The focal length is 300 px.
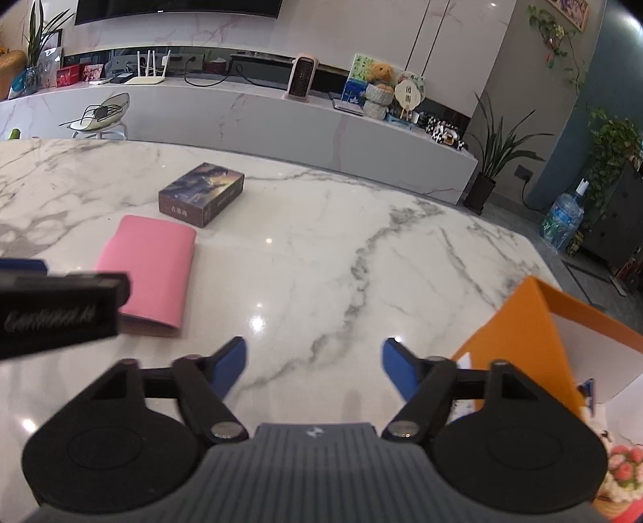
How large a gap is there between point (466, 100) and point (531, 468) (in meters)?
1.796

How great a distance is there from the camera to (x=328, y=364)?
0.644ft

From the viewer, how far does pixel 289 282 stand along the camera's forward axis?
24.3cm

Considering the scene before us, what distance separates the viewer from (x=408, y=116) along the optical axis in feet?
4.244

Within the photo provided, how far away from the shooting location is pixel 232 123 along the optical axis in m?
1.194

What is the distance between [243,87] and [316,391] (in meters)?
1.383

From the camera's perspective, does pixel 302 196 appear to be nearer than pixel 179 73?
Yes

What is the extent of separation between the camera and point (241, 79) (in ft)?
4.118

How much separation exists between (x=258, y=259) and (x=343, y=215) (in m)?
0.132

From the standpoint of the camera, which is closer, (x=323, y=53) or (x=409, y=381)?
(x=409, y=381)

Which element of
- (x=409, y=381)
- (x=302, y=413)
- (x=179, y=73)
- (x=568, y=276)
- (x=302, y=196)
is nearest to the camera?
(x=409, y=381)

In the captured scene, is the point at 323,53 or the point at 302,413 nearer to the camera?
the point at 302,413

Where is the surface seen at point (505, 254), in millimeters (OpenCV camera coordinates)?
(290, -27, 397)

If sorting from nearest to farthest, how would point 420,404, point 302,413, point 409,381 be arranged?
point 420,404, point 409,381, point 302,413

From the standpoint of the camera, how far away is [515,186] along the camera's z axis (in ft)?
5.575

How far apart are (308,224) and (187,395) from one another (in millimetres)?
254

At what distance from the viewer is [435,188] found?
1.447m

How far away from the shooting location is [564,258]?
1589 millimetres

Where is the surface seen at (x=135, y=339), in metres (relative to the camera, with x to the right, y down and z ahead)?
(-0.118, 0.044, 0.168)

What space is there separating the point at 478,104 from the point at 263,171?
1.607 m

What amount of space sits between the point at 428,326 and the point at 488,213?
1.729m

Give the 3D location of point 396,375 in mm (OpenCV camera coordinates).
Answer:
(32, 42, 114)

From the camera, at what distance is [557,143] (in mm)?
1425
